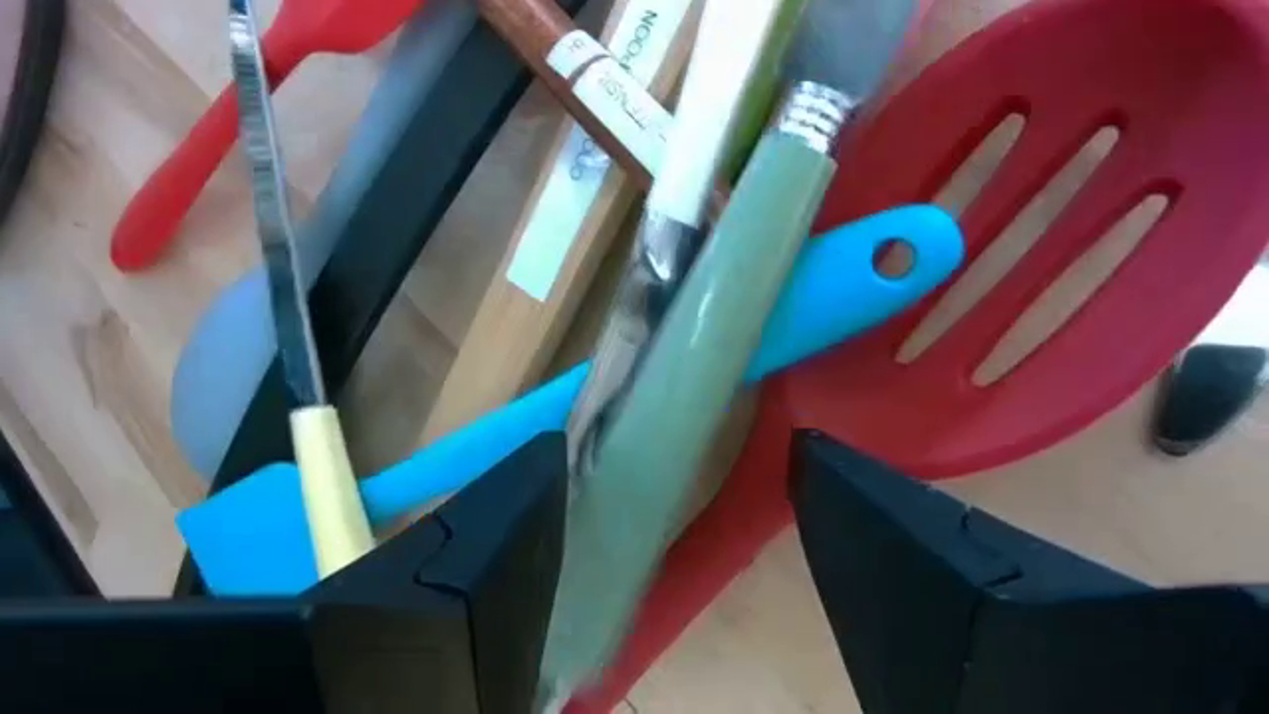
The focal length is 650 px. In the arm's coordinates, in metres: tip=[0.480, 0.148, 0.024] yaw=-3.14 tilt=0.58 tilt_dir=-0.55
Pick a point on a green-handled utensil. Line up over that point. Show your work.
Green-handled utensil: pixel (685, 377)
Where the gripper would land: (694, 465)
Gap right in the image ≈ 0.001 m
Gap up in the image ≈ 0.015 m
Image right, in the arm's axes = (cos(yaw), sin(yaw)) = (cos(-3.14), sin(-3.14)) = (-1.000, -0.002)
Image up, in the arm's axes = (-sin(yaw), cos(yaw)) = (0.002, -1.000)
Move = gap right × image right + gap up × image up = 0.001 × (-1.000, -0.002) + 0.015 × (0.002, -1.000) = (-0.001, -0.015) m
Goal = tip + move = (0.480, 0.148) + (-0.001, -0.015) = (0.479, 0.133) m
Length of the move = √((-0.001)² + (-0.015)²) = 0.015 m
Lined up before moving (within 0.02 m)? 0.015 < 0.02, so yes
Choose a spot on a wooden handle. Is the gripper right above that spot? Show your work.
Wooden handle: pixel (577, 207)
Where the gripper would land: (694, 465)
Gap right in the image ≈ -0.029 m
Gap up in the image ≈ 0.046 m
Image right, in the arm's axes = (cos(yaw), sin(yaw)) = (cos(-3.14), sin(-3.14)) = (-1.000, -0.002)
Image up, in the arm's axes = (-sin(yaw), cos(yaw)) = (0.002, -1.000)
Move = gap right × image right + gap up × image up = -0.029 × (-1.000, -0.002) + 0.046 × (0.002, -1.000) = (0.029, -0.046) m
Goal = tip + move = (0.480, 0.148) + (0.029, -0.046) = (0.509, 0.102) m
Length of the move = √(0.029² + (-0.046)²) = 0.054 m
Lined up (within 0.02 m)? 0.054 ≥ 0.02, so no
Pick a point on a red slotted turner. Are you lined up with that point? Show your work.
Red slotted turner: pixel (1071, 238)
Where the gripper would land: (694, 465)
Gap right in the image ≈ 0.053 m
Gap up in the image ≈ 0.037 m
Image right, in the arm's axes = (cos(yaw), sin(yaw)) = (cos(-3.14), sin(-3.14)) = (-1.000, -0.002)
Image up, in the arm's axes = (-sin(yaw), cos(yaw)) = (0.002, -1.000)
Move = gap right × image right + gap up × image up = 0.053 × (-1.000, -0.002) + 0.037 × (0.002, -1.000) = (-0.053, -0.037) m
Goal = tip + move = (0.480, 0.148) + (-0.053, -0.037) = (0.427, 0.111) m
Length of the move = √((-0.053)² + (-0.037)²) = 0.065 m
Lined up (within 0.02 m)? 0.065 ≥ 0.02, so no
